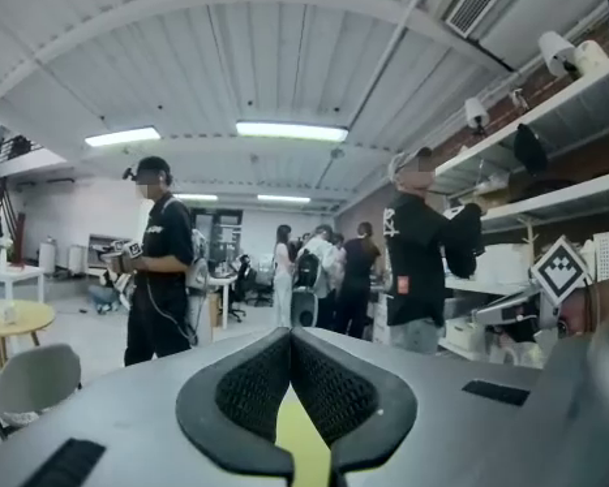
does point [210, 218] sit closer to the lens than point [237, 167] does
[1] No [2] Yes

[1]

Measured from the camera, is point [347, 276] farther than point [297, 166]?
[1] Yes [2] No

[2]

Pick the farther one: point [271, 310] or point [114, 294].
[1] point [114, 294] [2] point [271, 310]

[2]

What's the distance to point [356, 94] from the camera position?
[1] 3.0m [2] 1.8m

[2]

